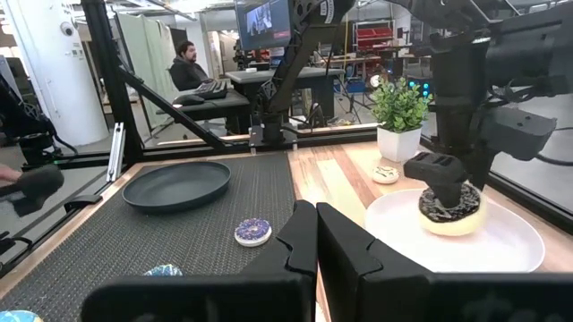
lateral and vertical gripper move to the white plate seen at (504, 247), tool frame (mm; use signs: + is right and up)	237, -150
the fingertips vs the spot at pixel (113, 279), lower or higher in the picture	higher
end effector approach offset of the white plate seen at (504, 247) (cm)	18.2
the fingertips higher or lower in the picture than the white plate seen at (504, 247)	higher
